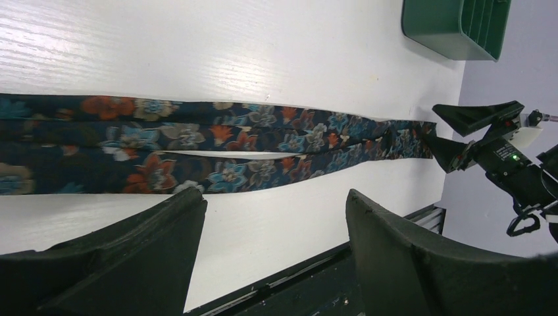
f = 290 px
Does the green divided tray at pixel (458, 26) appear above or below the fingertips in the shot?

above

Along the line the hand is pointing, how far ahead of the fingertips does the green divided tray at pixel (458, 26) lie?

about 30.1 centimeters

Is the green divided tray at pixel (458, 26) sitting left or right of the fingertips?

right

